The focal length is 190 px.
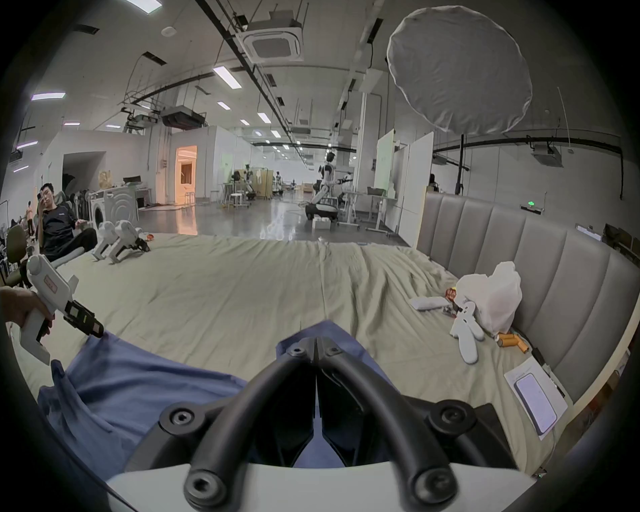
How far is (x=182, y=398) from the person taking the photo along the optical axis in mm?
189

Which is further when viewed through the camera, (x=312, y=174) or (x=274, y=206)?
(x=312, y=174)

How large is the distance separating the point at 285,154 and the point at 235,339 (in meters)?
7.48

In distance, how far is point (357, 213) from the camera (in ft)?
17.71

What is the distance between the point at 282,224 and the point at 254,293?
3.36 meters

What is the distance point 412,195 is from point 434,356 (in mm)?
2991

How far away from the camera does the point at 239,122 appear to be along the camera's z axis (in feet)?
19.65

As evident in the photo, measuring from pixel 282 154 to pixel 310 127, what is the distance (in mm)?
1633

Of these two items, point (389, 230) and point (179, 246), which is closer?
point (179, 246)

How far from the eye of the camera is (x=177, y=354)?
10.39 inches

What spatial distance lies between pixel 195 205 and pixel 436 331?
23.504 ft

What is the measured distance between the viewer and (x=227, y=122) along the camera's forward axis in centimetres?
575.0

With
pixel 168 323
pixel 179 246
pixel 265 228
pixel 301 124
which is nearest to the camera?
pixel 168 323

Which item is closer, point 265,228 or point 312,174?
point 265,228

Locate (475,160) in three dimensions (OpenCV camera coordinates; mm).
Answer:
(6749, -4124, 5754)

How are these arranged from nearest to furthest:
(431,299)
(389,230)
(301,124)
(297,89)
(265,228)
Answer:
(431,299), (265,228), (389,230), (297,89), (301,124)

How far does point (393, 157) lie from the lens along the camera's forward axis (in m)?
3.27

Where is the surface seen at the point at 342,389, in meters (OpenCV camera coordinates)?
(0.009, 0.057, 0.068)

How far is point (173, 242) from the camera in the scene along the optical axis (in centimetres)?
81.7

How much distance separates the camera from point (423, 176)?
230.4cm

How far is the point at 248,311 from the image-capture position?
0.43m

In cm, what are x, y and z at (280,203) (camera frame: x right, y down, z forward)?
(-132.5, -174.2, 609.1)

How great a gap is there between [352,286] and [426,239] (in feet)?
1.99
